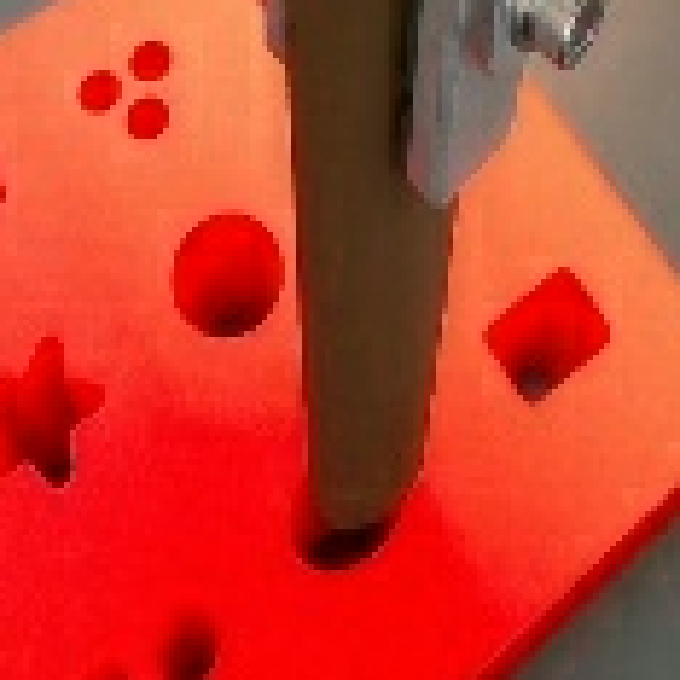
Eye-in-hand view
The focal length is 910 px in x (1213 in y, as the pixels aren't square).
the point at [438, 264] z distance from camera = 170 millimeters
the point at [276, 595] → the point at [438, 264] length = 109 millimeters
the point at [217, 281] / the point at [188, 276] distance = 15 millimeters
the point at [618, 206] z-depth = 303 millimeters
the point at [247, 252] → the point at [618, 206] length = 125 millimeters
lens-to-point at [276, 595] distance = 252 millimeters
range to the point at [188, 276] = 301 millimeters
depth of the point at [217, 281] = 314 millimeters
